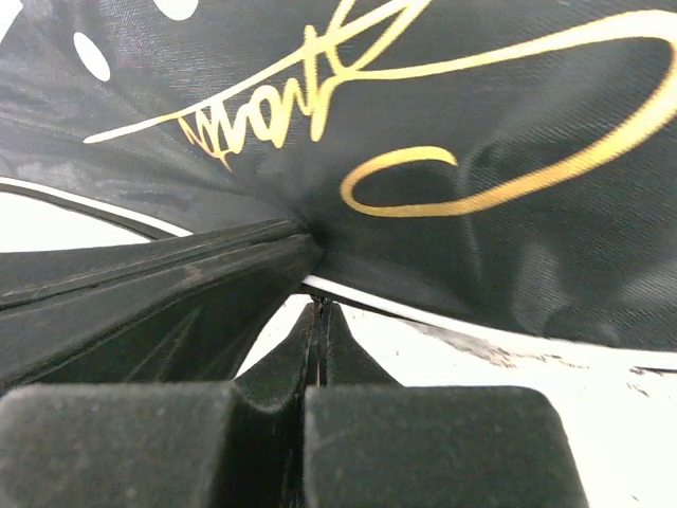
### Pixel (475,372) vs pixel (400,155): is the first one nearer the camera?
Nope.

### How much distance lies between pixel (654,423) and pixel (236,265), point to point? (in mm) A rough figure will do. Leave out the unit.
121

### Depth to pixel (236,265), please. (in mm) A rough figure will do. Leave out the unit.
103

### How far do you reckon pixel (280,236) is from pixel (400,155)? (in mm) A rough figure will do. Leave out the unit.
40

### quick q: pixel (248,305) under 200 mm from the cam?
Yep.

